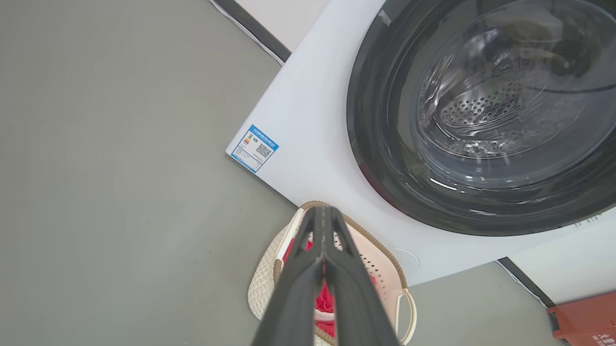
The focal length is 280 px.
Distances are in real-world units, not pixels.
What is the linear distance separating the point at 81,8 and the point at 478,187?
972 millimetres

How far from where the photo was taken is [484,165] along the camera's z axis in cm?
51.9

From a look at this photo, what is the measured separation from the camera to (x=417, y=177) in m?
0.53

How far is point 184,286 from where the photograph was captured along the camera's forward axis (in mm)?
476

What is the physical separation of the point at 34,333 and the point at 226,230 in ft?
1.02

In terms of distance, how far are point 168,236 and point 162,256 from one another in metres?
0.04

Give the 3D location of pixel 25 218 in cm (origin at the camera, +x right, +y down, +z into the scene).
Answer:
(-40.6, 6.5, 40.1)

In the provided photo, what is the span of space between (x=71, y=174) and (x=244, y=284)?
0.35 metres

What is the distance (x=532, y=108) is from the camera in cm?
44.2

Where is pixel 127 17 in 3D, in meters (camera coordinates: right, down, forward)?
(-0.459, -0.396, 0.747)

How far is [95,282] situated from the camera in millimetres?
409

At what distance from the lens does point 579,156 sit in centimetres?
42.0

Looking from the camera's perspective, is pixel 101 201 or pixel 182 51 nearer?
pixel 101 201

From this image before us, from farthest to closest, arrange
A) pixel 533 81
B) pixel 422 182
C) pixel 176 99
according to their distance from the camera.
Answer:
pixel 176 99 > pixel 422 182 > pixel 533 81

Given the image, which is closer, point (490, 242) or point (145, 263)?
point (145, 263)

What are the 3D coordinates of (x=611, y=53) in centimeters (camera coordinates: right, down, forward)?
(41.2, -16.5, 33.6)

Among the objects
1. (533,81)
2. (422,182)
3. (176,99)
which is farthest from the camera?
(176,99)

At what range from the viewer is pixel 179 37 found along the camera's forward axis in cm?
82.8

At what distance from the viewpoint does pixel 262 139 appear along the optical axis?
615 millimetres

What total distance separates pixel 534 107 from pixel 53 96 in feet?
2.83

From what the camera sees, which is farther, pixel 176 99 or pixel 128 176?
pixel 176 99

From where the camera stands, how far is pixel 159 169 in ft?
1.88

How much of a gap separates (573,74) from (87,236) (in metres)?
0.78
